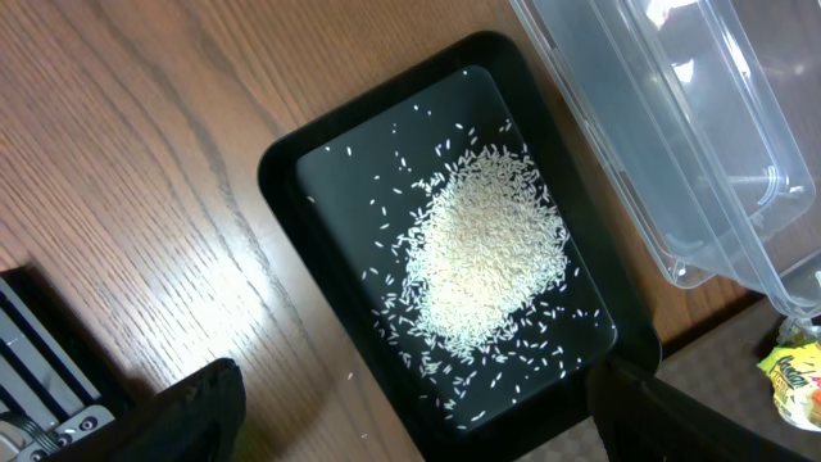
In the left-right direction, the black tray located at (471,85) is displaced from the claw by 4.2 cm right.
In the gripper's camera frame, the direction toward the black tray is up.
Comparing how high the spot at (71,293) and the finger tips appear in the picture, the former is higher.
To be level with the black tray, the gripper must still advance 24.5 cm.
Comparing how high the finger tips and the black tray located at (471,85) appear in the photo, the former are lower.
